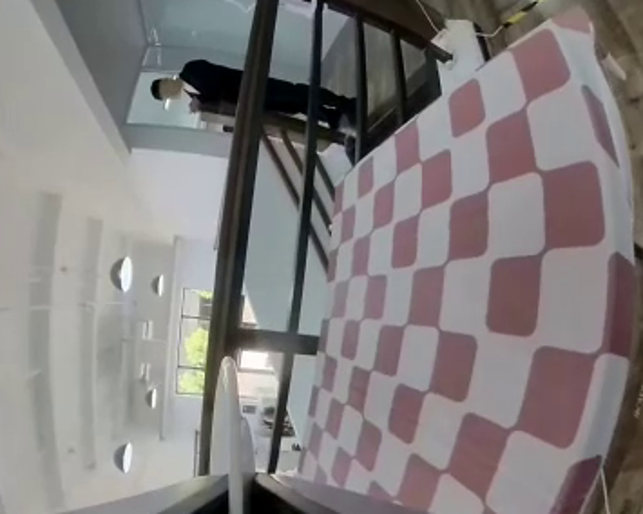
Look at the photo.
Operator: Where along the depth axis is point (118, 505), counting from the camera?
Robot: 0.04 m.
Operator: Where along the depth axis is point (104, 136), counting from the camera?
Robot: 2.16 m.
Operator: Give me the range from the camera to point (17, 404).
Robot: 1.81 m.
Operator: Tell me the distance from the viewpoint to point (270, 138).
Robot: 2.51 m.
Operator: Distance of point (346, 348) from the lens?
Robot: 0.57 m.
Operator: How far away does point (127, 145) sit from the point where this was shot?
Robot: 2.81 m.
